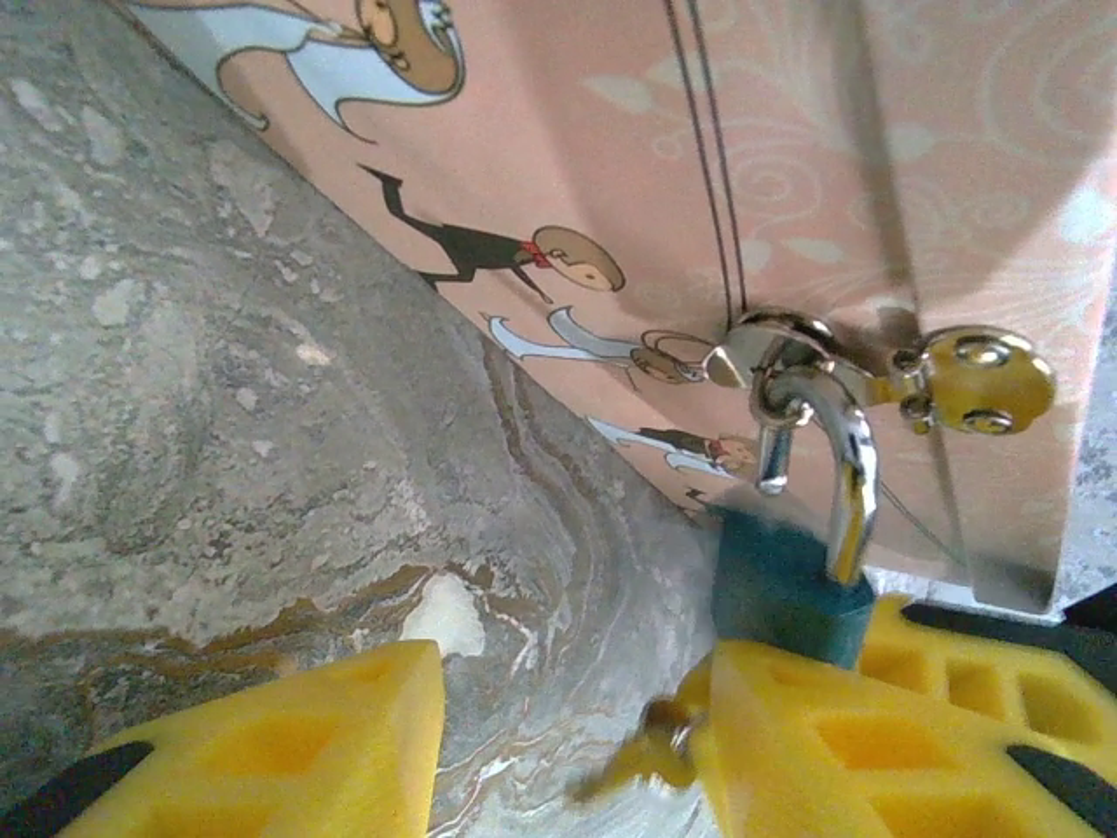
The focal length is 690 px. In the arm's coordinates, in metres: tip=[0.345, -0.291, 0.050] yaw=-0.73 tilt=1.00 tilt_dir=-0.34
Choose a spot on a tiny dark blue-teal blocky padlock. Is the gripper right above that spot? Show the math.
Tiny dark blue-teal blocky padlock: at (793, 592)
Going straight down, the gripper lands at: (408, 619)
Gap right in the picture ≈ 0.015 m
Gap up in the picture ≈ 0.012 m
Picture right, in the arm's axes = (cos(yaw), sin(yaw)) = (cos(-0.73), sin(-0.73)) = (0.745, -0.667)
Picture up, in the arm's axes = (-sin(yaw), cos(yaw)) = (0.667, 0.745)
Move = gap right × picture right + gap up × picture up = 0.015 × (0.745, -0.667) + 0.012 × (0.667, 0.745) = (0.019, -0.001) m
Target = tip + move = (0.345, -0.291) + (0.019, -0.001) = (0.364, -0.292) m
Length of the move = √(0.019² + (-0.001)²) = 0.019 m
Lined up (within 0.02 m)? 0.019 < 0.02, so yes
